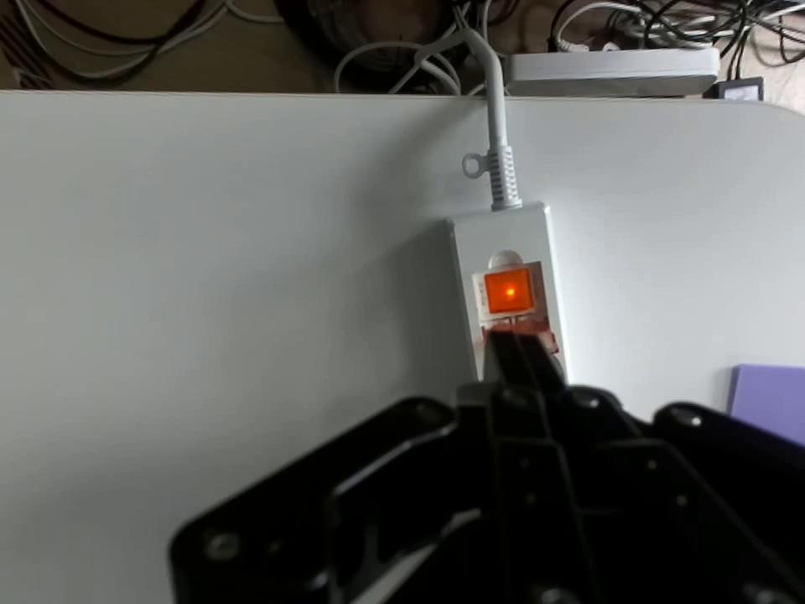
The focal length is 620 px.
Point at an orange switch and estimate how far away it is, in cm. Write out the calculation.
Pixel: (508, 290)
Edges: (487, 295), (530, 288)
Apparent span = sqrt((530 - 487)**2 + (295 - 288)**2) = 44 px
Real span ~ 2.1 cm
Distance from the camera = focal length * real span / apparent span = 620 * 2.1 / 44 = 29.6 cm
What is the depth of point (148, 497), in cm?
37.4
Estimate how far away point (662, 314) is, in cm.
32.6
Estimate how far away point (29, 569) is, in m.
0.392
